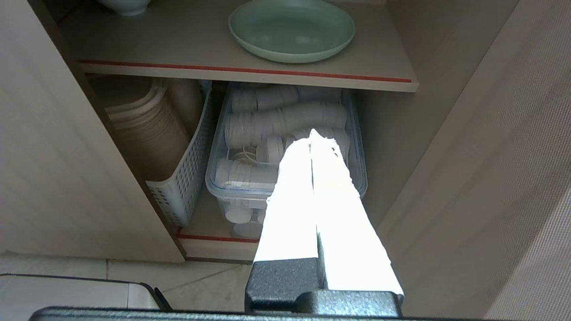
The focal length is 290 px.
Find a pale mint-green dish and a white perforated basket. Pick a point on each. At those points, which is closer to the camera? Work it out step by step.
Pale mint-green dish: pixel (291, 29), depth ≈ 49.4 cm
White perforated basket: pixel (178, 191), depth ≈ 61.2 cm
Compare the depths: 49.4 < 61.2
Closer to the camera: pale mint-green dish
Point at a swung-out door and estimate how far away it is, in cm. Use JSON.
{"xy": [499, 178], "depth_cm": 25.8}
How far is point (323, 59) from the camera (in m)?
0.435
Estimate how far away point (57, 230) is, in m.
0.571
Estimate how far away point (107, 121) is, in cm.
34.9
